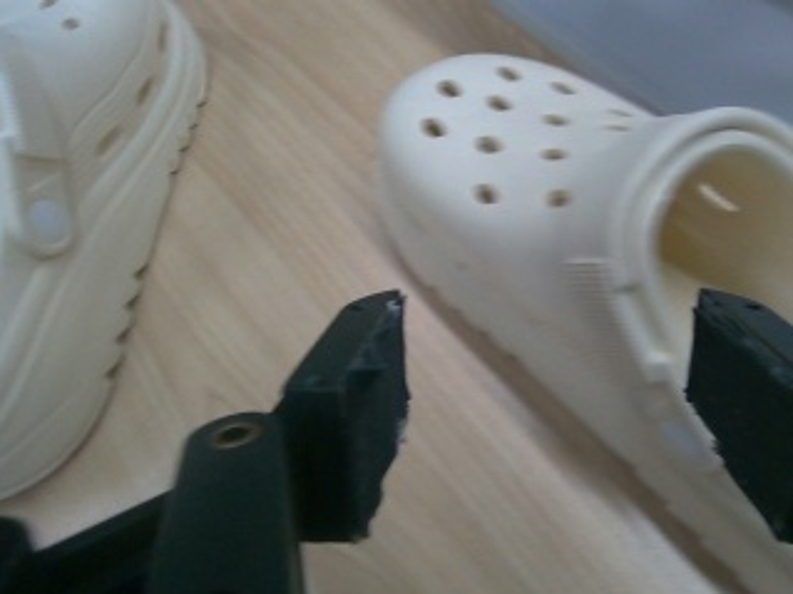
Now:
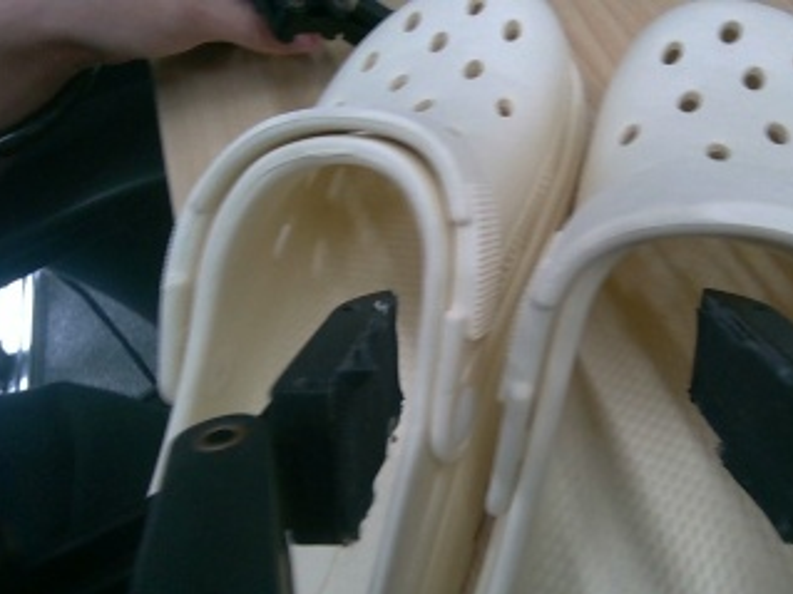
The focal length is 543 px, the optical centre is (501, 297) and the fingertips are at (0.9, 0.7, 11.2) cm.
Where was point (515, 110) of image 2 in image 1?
[83, 26]
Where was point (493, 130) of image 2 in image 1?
[55, 39]
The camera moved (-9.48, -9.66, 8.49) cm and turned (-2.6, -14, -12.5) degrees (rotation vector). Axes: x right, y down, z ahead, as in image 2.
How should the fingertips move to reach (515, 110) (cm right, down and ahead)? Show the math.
Match in image 1: (83, 26)
Lens distortion: small
With the camera's turn undone = (83, 26) rotated by (2.6, 14, 12.5) degrees = (316, -31)
Disparity in x = 316 - 515 = -199 px
Pixels from centre = 316 - 501 = -185 px
Depth = (focal length · move right - pixels from centre · move ahead) / disparity = (543 · (-9.48) - (-185) · 8.49) / (-199) = (-5147.64 - (-1570.65)) / (-199) = -3576.99 / (-199) = 18.0 cm
Right of the camera = (x - centre x) · depth / focal length = (515 - 501) · 18.0 / 543 = 0.5 cm
Down from the camera = (y - centre y) · depth / focal length = (110 - 297) · 18.0 / 543 = -6.2 cm
From the fingertips = (right, down, depth) - fingertips = (0.5, -6.2, 18.0) - (0.9, 0.7, 11.2) = (-0.4, -6.9, 6.8) cm
Would the fingertips close on that exact spot? no
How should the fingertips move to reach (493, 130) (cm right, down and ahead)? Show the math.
Match in image 1: (55, 39)
Lens distortion: small
With the camera's turn undone = (55, 39) rotated by (2.6, 14, 12.5) degrees = (292, -21)
Disparity in x = 292 - 493 = -201 px
Pixels from centre = 292 - 501 = -209 px
Depth = (focal length · move right - pixels from centre · move ahead) / disparity = (543 · (-9.48) - (-209) · 8.49) / (-201) = (-5147.64 - (-1774.41)) / (-201) = -3373.23 / (-201) = 16.8 cm
Right of the camera = (x - centre x) · depth / focal length = (493 - 501) · 16.8 / 543 = -0.2 cm
Down from the camera = (y - centre y) · depth / focal length = (130 - 297) · 16.8 / 543 = -5.2 cm
From the fingertips = (right, down, depth) - fingertips = (-0.2, -5.2, 16.8) - (0.9, 0.7, 11.2) = (-1.1, -5.9, 5.6) cm
Would the fingertips close on that exact spot? no
